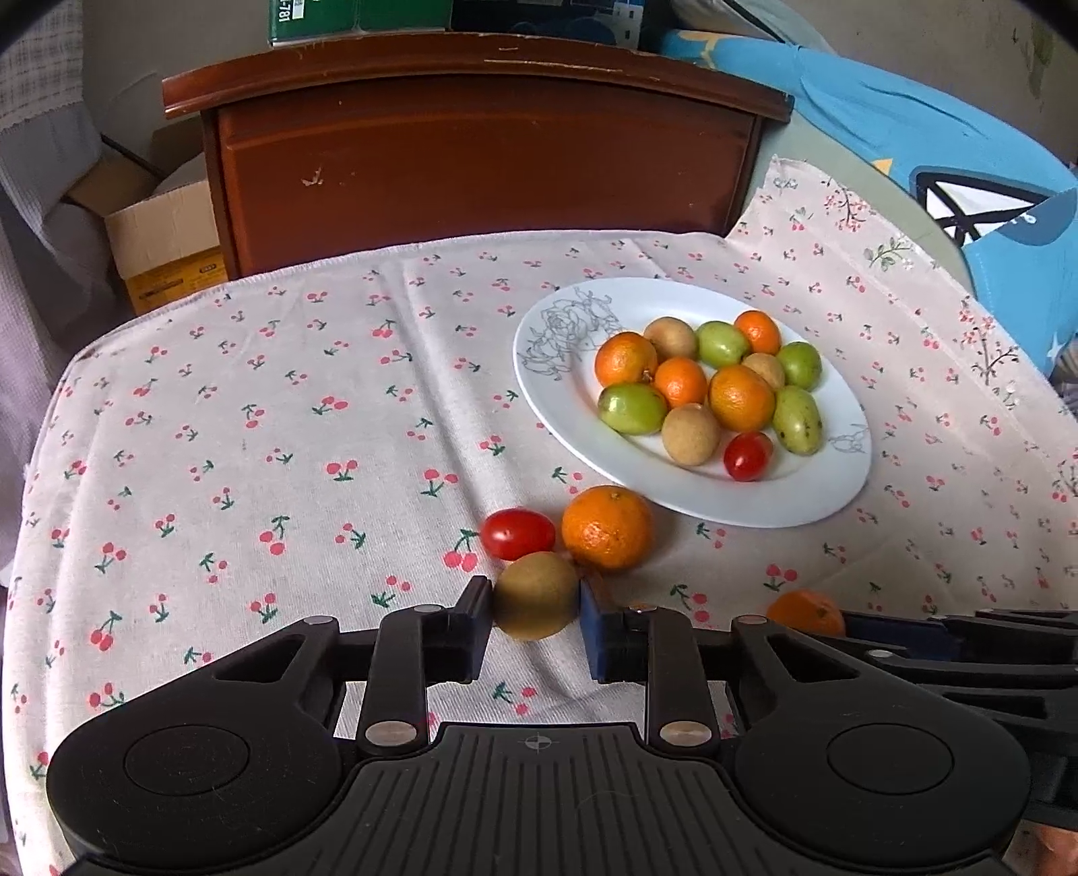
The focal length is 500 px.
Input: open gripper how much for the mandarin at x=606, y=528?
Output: approximately 3.4cm
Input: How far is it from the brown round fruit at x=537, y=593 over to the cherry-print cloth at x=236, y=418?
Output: approximately 18.2cm
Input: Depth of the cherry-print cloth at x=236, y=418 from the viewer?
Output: approximately 22.2cm
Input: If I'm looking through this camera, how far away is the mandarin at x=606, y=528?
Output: approximately 17.6cm
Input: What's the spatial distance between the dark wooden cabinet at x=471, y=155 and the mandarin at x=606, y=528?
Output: approximately 28.7cm
